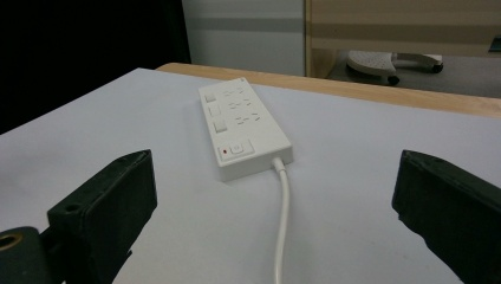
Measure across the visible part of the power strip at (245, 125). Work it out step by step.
Actual span ≈ 8.2 cm
Edge pixels: (210, 135), (272, 118)
Span in the image = √((272 - 210)² + (135 - 118)²) = 64 px
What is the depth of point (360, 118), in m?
0.35
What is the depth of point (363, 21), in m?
1.27
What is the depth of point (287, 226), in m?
0.23
